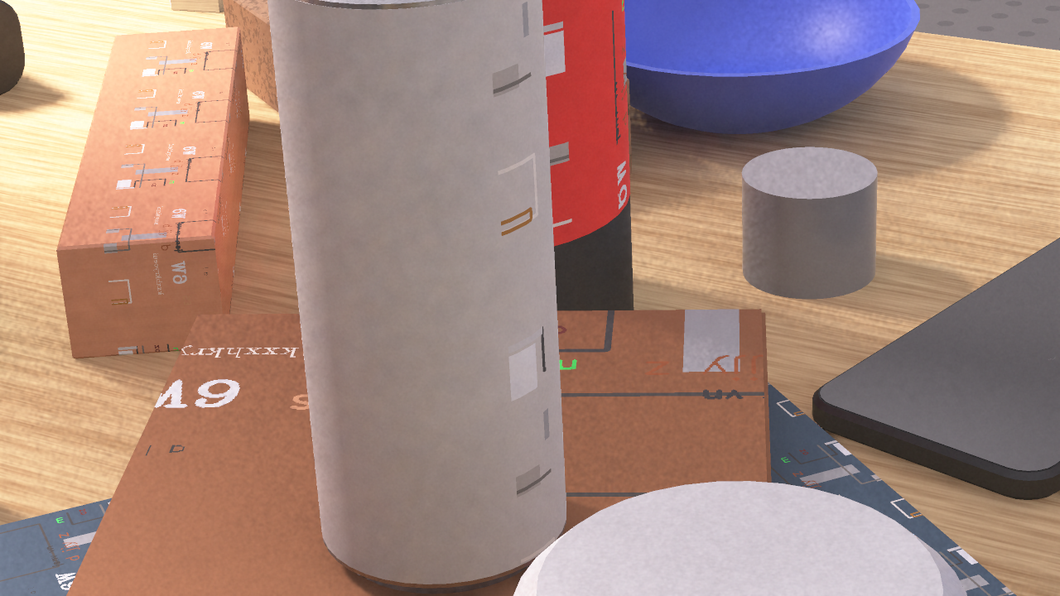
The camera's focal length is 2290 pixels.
> which one is more distant the cylinder near [809, 222] or pixel [728, 338]
Return JSON.
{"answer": "cylinder near [809, 222]"}
> Is the camera more than 30 centimetres away from the box near [156, 194]? Return JSON.
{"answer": true}
> Could you figure out which of the bowl near [758, 50] and pixel [679, 281] is farther away? Return JSON.
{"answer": "bowl near [758, 50]"}
